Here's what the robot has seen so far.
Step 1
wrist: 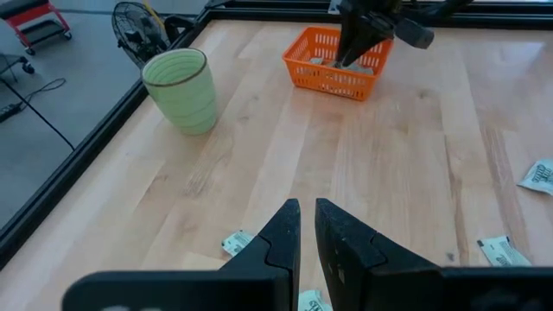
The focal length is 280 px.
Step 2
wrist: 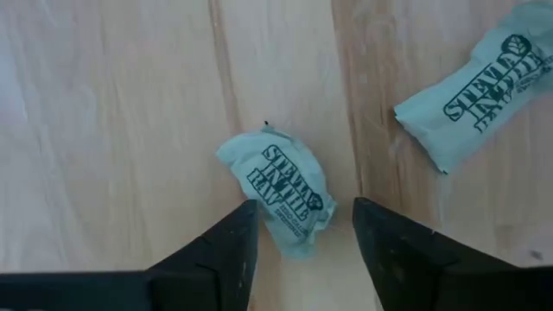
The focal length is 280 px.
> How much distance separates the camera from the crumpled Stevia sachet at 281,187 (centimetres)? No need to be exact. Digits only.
11
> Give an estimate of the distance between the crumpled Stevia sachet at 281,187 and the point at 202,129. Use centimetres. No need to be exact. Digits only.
4
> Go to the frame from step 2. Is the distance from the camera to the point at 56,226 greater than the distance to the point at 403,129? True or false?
True.
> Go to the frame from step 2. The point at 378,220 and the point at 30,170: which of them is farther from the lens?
point at 30,170
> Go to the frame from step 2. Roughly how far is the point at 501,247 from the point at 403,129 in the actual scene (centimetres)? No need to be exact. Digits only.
6
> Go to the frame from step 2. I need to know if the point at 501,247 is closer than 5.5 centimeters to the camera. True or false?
False.
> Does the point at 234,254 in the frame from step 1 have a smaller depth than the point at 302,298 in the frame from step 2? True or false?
False.
